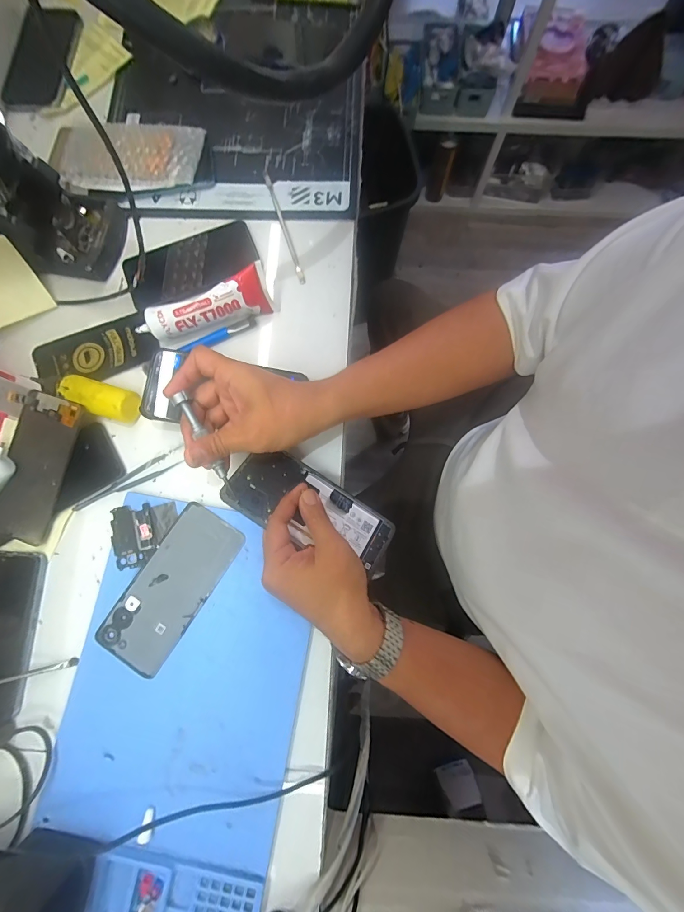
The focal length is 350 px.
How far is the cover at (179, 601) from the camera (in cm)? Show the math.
Opposite edges: (220, 518), (121, 662)
True size across the view ~ 17.9 cm
Size in the image = sqrt((220 - 121)**2 + (662 - 518)**2) = 175 px
Distance = focal length * true size / size in the image = 350 * 17.9 / 175 = 35.8 cm
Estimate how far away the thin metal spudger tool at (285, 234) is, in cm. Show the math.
Opposite edges: (264, 171), (303, 284)
True size across the view ~ 14.8 cm
Size in the image = sqrt((303 - 264)**2 + (284 - 171)**2) = 120 px
Distance = focal length * true size / size in the image = 350 * 14.8 / 120 = 43.2 cm
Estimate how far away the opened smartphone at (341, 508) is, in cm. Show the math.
Opposite edges: (235, 470), (383, 563)
True size across the view ~ 17.3 cm
Size in the image = sqrt((383 - 235)**2 + (563 - 470)**2) = 175 px
Distance = focal length * true size / size in the image = 350 * 17.3 / 175 = 34.6 cm
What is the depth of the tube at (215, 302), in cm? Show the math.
Opposite edges: (137, 330), (267, 288)
True size across the view ~ 15.5 cm
Size in the image = sqrt((267 - 137)**2 + (330 - 288)**2) = 137 px
Distance = focal length * true size / size in the image = 350 * 15.5 / 137 = 39.6 cm
